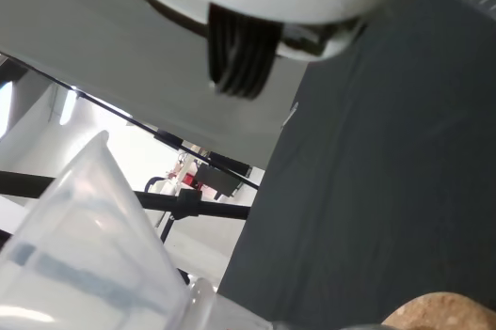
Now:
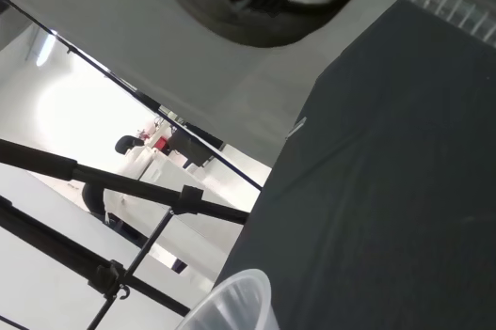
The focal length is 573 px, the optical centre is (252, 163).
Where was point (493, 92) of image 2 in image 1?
[457, 1]
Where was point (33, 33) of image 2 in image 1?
[53, 94]
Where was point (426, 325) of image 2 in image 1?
[401, 244]
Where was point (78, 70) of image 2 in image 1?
[101, 122]
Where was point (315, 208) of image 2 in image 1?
[305, 177]
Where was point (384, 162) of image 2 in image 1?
[362, 109]
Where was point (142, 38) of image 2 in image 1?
[145, 71]
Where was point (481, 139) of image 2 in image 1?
[447, 48]
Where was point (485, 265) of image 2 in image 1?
[454, 163]
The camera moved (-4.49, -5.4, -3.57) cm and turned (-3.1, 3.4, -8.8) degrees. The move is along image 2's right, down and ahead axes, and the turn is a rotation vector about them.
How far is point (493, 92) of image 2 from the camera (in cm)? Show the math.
Same point in image 1: (457, 1)
Lens distortion: small
With the camera's turn undone = (457, 1) rotated by (3.1, -3.4, 8.8) degrees = (447, 2)
Disparity in y = 2 - 92 = -90 px
Pixels from centre = 2 - 163 = -161 px
Depth = (focal length * move down - pixels from centre * move ahead) / disparity = (573 * (-5.4) - (-161) * (-3.57)) / (-90) = (-3094.2 - 574.77) / (-90) = -3668.97 / (-90) = 40.8 cm
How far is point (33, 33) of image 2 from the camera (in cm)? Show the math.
Same point in image 1: (53, 94)
Lens distortion: small
With the camera's turn undone = (53, 94) rotated by (3.1, -3.4, 8.8) degrees = (28, 27)
Disparity in y = 27 - 33 = -6 px, too small to triangulate
Depth by eye: about 575.0 cm
